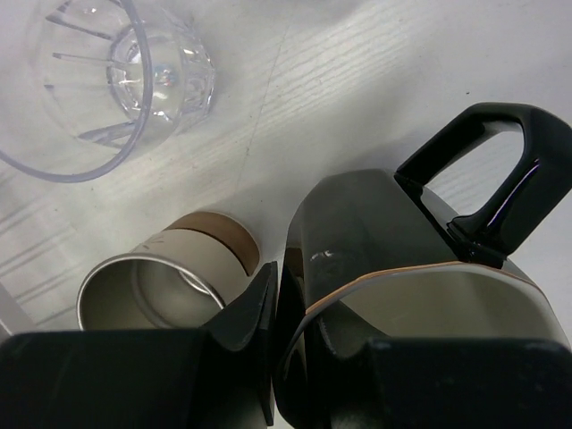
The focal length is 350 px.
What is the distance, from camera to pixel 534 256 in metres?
0.205

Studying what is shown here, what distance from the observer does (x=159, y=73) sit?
19.8 cm

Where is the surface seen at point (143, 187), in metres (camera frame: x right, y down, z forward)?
(-0.096, -0.021, 0.225)

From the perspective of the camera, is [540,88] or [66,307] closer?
[540,88]

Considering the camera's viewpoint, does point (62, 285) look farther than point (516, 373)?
Yes

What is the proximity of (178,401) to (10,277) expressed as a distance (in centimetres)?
31.0

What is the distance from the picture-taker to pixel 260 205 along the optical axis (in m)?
0.218

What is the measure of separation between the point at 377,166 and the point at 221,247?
98 millimetres

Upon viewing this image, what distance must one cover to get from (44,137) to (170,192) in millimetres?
89

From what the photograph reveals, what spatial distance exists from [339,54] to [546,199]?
133 mm

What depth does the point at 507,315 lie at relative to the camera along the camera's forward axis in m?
0.102

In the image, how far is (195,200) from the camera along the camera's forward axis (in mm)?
223

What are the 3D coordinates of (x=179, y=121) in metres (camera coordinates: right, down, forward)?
(-0.067, -0.058, 0.206)

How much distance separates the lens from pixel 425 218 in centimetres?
11.5

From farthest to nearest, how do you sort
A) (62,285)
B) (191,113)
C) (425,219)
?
(62,285) → (191,113) → (425,219)

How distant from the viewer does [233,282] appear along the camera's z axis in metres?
0.167

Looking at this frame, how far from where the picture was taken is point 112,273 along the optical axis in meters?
0.169

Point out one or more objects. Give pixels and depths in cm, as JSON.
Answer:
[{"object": "black cup", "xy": [384, 223], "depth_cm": 11.1}]
